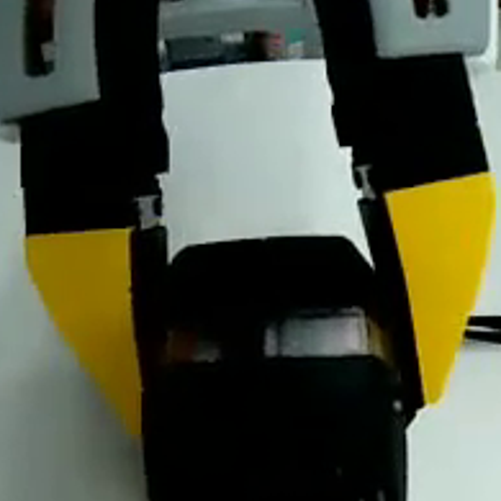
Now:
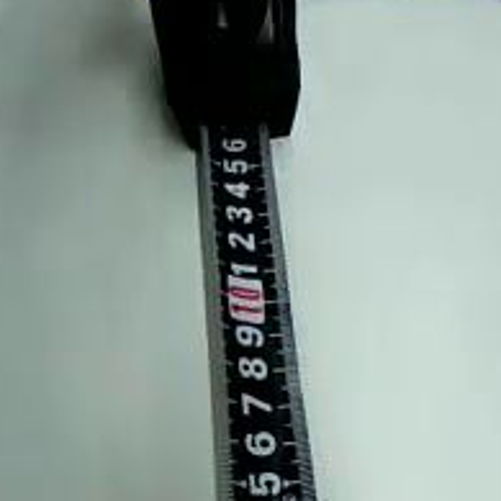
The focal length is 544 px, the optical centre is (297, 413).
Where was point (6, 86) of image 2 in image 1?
out of view
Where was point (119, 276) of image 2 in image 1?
out of view
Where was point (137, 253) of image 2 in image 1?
out of view
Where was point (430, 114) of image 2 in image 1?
out of view
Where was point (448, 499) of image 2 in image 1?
out of view
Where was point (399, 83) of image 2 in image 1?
out of view
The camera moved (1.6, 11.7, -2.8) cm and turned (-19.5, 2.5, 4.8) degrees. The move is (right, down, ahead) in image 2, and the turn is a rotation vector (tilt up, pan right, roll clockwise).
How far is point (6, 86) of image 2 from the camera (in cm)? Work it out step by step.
Same point in image 1: out of view, so can't triangulate
Depth by eye ≈ 19.1 cm
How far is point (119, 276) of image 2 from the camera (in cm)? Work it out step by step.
Same point in image 1: out of view, so can't triangulate
Depth by eye ≈ 15.7 cm
